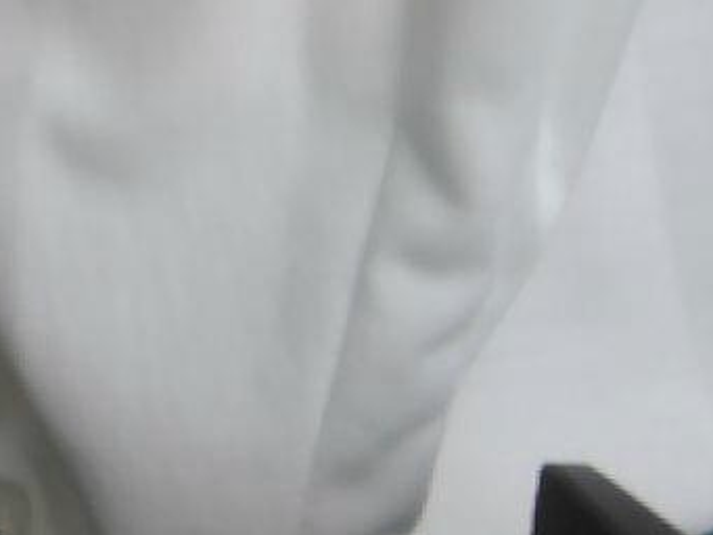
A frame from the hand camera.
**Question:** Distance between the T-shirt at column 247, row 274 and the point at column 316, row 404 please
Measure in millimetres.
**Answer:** 19

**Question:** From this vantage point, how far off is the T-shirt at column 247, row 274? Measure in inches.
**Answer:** 5.1

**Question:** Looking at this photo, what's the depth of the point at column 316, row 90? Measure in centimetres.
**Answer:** 12.9

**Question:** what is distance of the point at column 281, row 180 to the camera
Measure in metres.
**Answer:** 0.129

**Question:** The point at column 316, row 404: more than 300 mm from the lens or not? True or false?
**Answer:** false

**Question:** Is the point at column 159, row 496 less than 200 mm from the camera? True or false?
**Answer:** true

